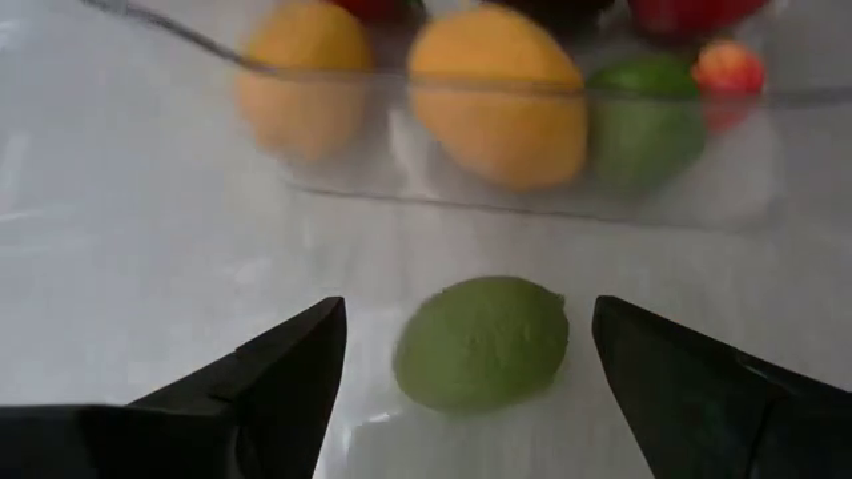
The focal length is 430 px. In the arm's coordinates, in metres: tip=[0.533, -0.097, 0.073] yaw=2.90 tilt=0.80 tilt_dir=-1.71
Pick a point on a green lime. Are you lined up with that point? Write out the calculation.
Green lime: pixel (483, 342)
Going straight down, the gripper lands at: (471, 341)
Offset right in the picture ≈ 0.003 m
Offset up in the picture ≈ -0.001 m
Picture right, in the arm's axes = (cos(yaw), sin(yaw)) = (cos(2.90), sin(2.90)) = (-0.971, 0.239)
Picture up, in the arm's axes = (-sin(yaw), cos(yaw)) = (-0.239, -0.971)
Move = offset right × picture right + offset up × picture up = 0.003 × (-0.971, 0.239) + (-0.001) × (-0.239, -0.971) = (-0.003, 0.002) m
Target = tip + move = (0.533, -0.097) + (-0.003, 0.002) = (0.530, -0.095) m
Distance to move = √((-0.003)² + 0.002²) = 0.004 m
Lined up (within 0.02 m)? 0.004 < 0.02, so yes
